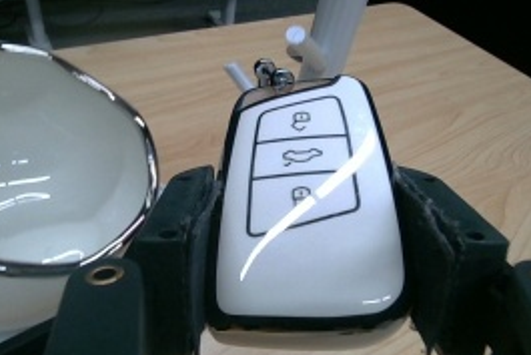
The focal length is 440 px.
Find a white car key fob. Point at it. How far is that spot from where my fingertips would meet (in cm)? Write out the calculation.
Where the fingertips would meet: pixel (295, 205), depth: about 11.4 cm
White car key fob: pixel (307, 275), depth: about 8.4 cm
Forward = object depth - fingertip depth = 8.4 - 11.4 = -3.0 cm
Right of the fingertips: about 0.0 cm
Down from the fingertips: about 1.2 cm
Total distance = sqrt(forward^2 + right^2 + down^2) = sqrt((-3.0)^2 + 0.0^2 + 1.2^2) = 3.2 cm
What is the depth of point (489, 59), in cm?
55.1
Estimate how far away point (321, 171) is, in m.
0.099
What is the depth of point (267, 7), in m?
2.018
